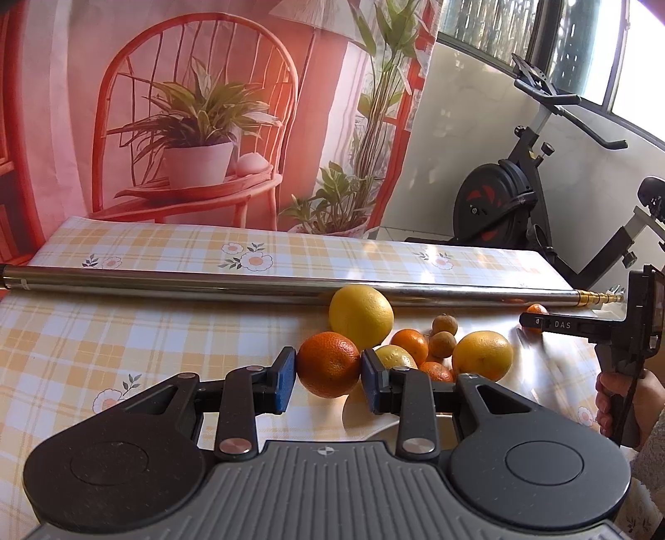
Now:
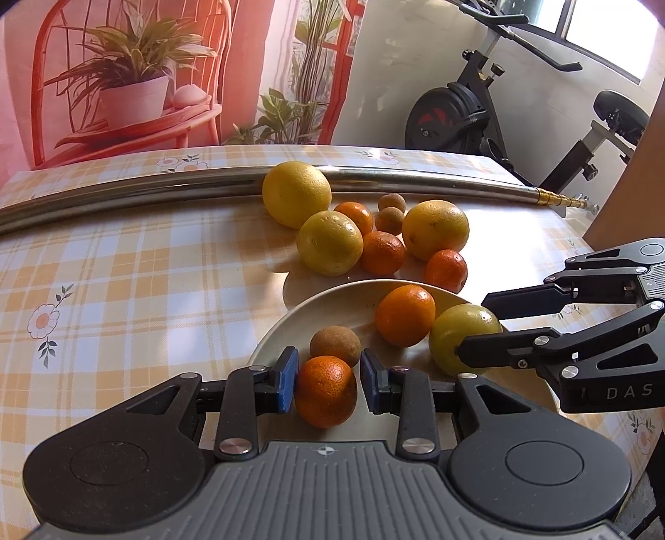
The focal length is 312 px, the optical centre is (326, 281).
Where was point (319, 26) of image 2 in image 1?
[381, 100]
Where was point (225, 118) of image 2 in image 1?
[284, 188]
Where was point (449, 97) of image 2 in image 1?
[499, 174]
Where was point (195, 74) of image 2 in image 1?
[259, 142]
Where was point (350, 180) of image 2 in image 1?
[410, 298]
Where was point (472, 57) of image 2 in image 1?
[524, 134]
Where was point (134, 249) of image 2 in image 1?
[202, 350]
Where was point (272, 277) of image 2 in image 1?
[333, 401]
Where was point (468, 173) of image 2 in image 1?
[516, 277]
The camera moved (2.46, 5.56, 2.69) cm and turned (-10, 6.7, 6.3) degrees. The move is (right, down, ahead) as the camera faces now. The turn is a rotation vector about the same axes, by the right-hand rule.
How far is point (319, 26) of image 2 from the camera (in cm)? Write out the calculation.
Same point in image 1: (381, 100)
Lens distortion: too large to triangulate
Depth by eye ≈ 62.7 cm
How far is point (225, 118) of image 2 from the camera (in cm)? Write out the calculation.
Same point in image 1: (284, 188)
Lens distortion: too large to triangulate
Depth by eye ≈ 63.6 cm
